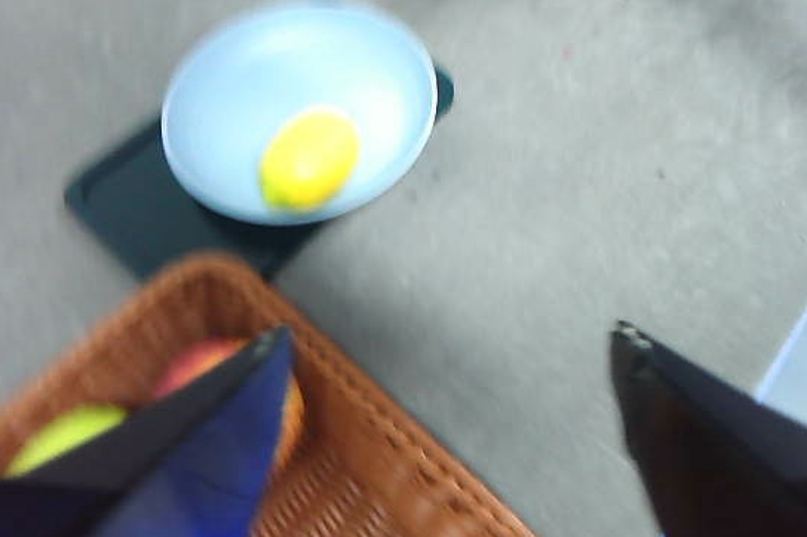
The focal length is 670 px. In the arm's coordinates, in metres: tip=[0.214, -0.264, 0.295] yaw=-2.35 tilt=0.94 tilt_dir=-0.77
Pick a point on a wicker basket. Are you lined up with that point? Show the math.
Wicker basket: at (337, 462)
Going straight down, the gripper lands at: (461, 531)
Error right in the picture ≈ -0.071 m
Error up in the picture ≈ 0.042 m
Picture right, in the arm's axes = (cos(yaw), sin(yaw)) = (cos(-2.35), sin(-2.35)) = (-0.703, -0.711)
Picture up, in the arm's axes = (-sin(yaw), cos(yaw)) = (0.711, -0.703)
Move = error right * picture right + error up * picture up = -0.071 * (-0.703, -0.711) + 0.042 * (0.711, -0.703) = (0.080, 0.021) m
Goal = tip + move = (0.214, -0.264) + (0.080, 0.021) = (0.294, -0.243) m
Length of the move = sqrt(0.080^2 + 0.021^2) = 0.083 m
Lined up (within 0.02 m)? 0.083 >= 0.02, so no
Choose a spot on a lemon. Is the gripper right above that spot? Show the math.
Lemon: at (309, 159)
Going straight down, the gripper lands at: (461, 531)
Error right in the picture ≈ -0.100 m
Error up in the picture ≈ 0.229 m
Picture right, in the arm's axes = (cos(yaw), sin(yaw)) = (cos(-2.35), sin(-2.35)) = (-0.703, -0.711)
Picture up, in the arm's axes = (-sin(yaw), cos(yaw)) = (0.711, -0.703)
Move = error right * picture right + error up * picture up = -0.100 * (-0.703, -0.711) + 0.229 * (0.711, -0.703) = (0.233, -0.090) m
Goal = tip + move = (0.214, -0.264) + (0.233, -0.090) = (0.447, -0.354) m
Length of the move = sqrt(0.233^2 + (-0.090)^2) = 0.250 m
Lined up (within 0.02 m)? 0.250 >= 0.02, so no
